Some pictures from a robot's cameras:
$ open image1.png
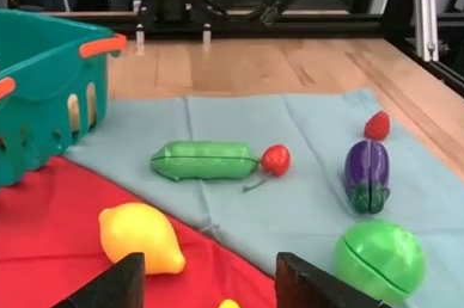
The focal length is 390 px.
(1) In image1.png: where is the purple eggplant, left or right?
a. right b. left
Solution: a. right
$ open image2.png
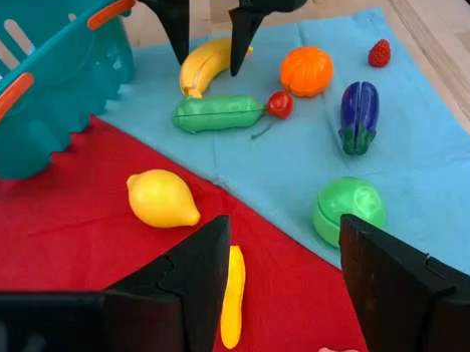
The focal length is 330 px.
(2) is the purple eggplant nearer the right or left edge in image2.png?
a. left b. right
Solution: b. right
